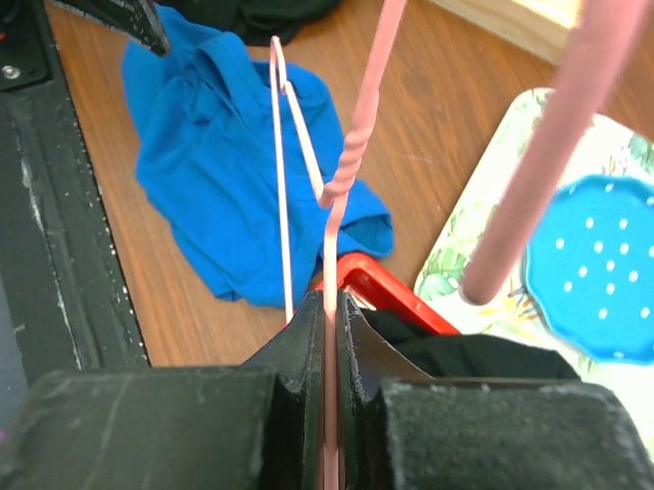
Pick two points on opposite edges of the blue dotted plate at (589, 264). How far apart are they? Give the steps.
True span ≈ 18.4 cm
Edge pixels: (589, 177), (589, 354)
Span in the image = 354 − 177 = 177 px
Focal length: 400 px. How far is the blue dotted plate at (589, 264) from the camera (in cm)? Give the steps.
Depth = focal length × true span ÷ span in the image = 400 × 18.4 ÷ 177 = 41.6 cm
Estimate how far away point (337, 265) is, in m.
0.34
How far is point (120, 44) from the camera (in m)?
0.45
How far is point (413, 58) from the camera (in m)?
0.47
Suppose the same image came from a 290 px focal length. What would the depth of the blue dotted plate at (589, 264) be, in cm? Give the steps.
Depth = focal length × true span ÷ span in the image = 290 × 18.4 ÷ 177 = 30.1 cm
